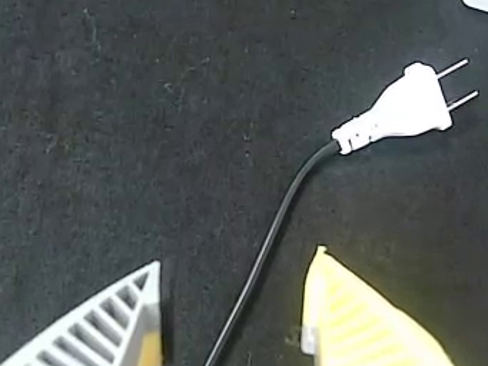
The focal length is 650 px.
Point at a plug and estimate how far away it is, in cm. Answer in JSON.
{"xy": [411, 109], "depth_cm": 21.8}
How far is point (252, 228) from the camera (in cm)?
21.1
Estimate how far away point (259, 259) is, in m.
0.205
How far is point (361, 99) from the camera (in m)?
0.233
